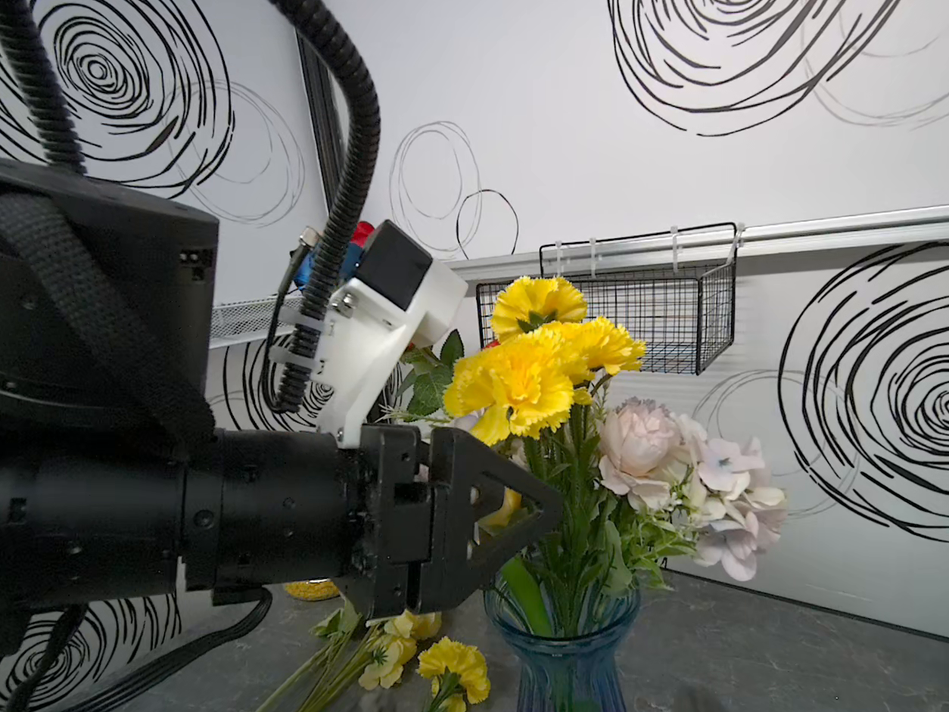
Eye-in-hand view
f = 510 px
### How far are the fingers' ends from the yellow carnations in inches?
6.4 inches

### How far off are the gripper fingertips from the pale pink blooms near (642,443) in inches?
8.0 inches

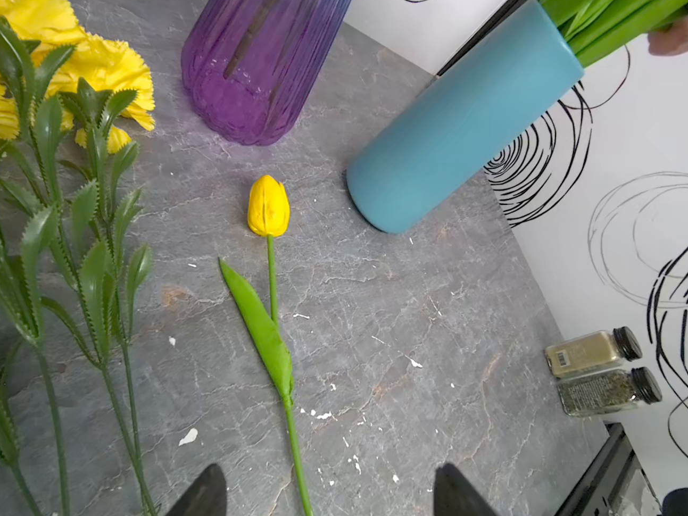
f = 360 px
### How far are the fingers' ends from the lone tulip in inches?
8.4 inches

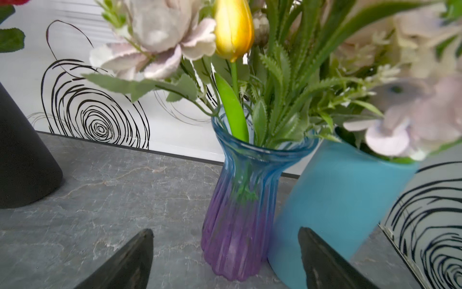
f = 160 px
### How far are the fingers' ends from the vase near (240,195) in inches?
3.5 inches

